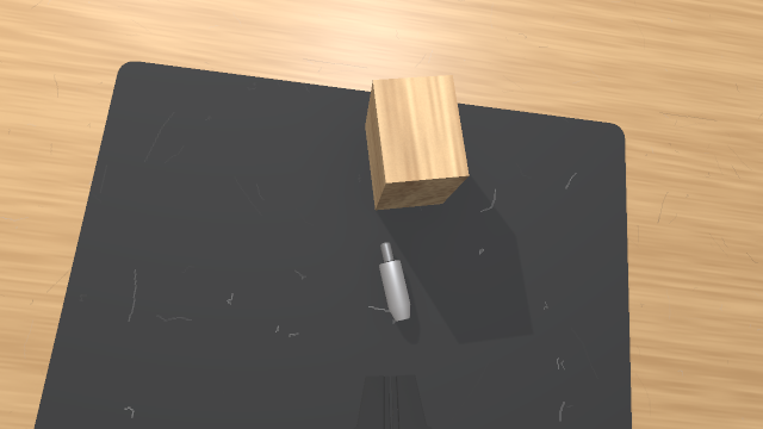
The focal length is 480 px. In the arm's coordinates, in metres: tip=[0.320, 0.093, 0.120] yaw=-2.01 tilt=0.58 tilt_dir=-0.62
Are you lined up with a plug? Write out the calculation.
Plug: at (395, 285)
Where the gripper would land: (370, 365)
Gap right in the image ≈ 0.013 m
Gap up in the image ≈ 0.041 m
Image right, in the arm's axes = (cos(yaw), sin(yaw)) = (cos(-2.01), sin(-2.01)) = (-0.425, -0.905)
Image up, in the arm's axes = (-sin(yaw), cos(yaw)) = (0.905, -0.425)
Move = gap right × image right + gap up × image up = 0.013 × (-0.425, -0.905) + 0.041 × (0.905, -0.425) = (0.032, -0.029) m
Target = tip + move = (0.320, 0.093) + (0.032, -0.029) = (0.352, 0.064) m
Length of the move = √(0.032² + (-0.029)²) = 0.043 m
Lined up (within 0.02 m)? 0.043 ≥ 0.02, so no
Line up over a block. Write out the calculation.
Block: at (414, 141)
Where the gripper would land: (370, 365)
Gap right in the image ≈ 0.018 m
Gap up in the image ≈ 0.105 m
Image right, in the arm's axes = (cos(yaw), sin(yaw)) = (cos(-2.01), sin(-2.01)) = (-0.425, -0.905)
Image up, in the arm's axes = (-sin(yaw), cos(yaw)) = (0.905, -0.425)
Move = gap right × image right + gap up × image up = 0.018 × (-0.425, -0.905) + 0.105 × (0.905, -0.425) = (0.087, -0.061) m
Target = tip + move = (0.320, 0.093) + (0.087, -0.061) = (0.407, 0.032) m
Length of the move = √(0.087² + (-0.061)²) = 0.106 m
Lined up to begin with (within 0.02 m)? 0.106 ≥ 0.02, so no
